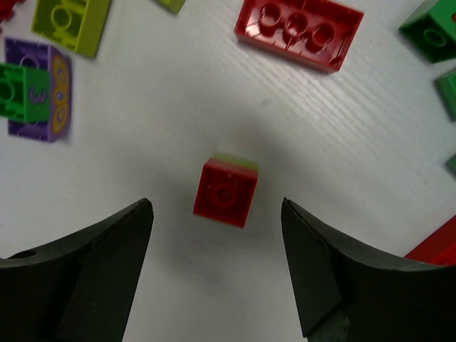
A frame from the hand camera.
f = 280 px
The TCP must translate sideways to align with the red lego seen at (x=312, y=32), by 52 millimeters to the right.
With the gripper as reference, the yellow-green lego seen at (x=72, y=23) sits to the left.
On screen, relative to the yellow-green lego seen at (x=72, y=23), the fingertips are lower.
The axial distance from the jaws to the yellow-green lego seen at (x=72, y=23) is 99 millimeters.
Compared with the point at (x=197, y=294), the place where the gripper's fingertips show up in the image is higher.
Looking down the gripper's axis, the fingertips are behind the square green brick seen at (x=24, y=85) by 62 millimeters.
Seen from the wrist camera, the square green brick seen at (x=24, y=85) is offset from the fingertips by 115 millimeters to the left.
